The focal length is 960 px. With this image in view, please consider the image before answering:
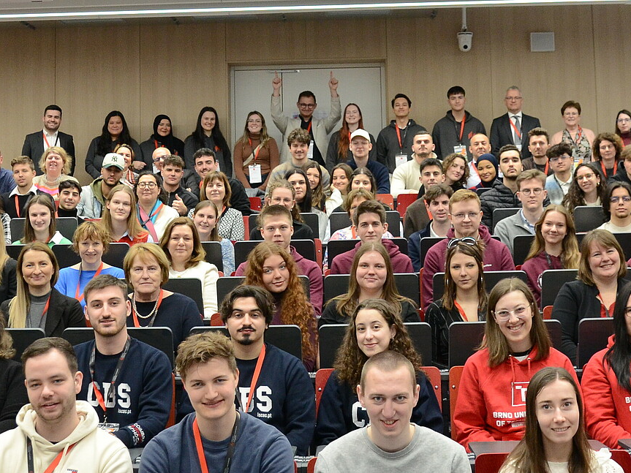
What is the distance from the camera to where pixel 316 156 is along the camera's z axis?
9.70 m

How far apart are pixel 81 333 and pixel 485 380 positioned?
160cm

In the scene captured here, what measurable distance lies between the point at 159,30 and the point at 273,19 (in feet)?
4.14

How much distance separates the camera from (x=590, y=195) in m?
6.34

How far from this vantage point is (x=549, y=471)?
8.42 ft

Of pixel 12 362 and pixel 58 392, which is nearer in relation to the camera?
pixel 58 392

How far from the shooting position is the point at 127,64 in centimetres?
1034

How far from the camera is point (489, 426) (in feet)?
11.0

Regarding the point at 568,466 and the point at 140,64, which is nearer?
the point at 568,466

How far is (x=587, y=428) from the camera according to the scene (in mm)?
3294

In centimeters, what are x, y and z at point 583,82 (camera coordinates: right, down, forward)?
(280, -161, 1003)

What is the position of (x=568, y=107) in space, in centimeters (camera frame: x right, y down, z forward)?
(234, -119, 889)

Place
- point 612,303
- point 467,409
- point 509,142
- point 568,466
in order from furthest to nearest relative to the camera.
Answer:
1. point 509,142
2. point 612,303
3. point 467,409
4. point 568,466

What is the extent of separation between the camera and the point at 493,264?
508cm

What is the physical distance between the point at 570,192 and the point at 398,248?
1.53m

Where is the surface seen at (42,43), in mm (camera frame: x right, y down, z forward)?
(-2954, -2085, 10378)

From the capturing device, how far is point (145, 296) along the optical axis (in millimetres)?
4249

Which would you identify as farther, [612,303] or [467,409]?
[612,303]

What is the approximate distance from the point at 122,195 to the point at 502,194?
2761 millimetres

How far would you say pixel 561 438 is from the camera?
2.54 meters

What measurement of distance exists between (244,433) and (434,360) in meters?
1.64

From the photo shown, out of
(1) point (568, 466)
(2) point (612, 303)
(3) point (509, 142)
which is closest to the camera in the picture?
(1) point (568, 466)

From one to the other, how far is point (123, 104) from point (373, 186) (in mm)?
3942
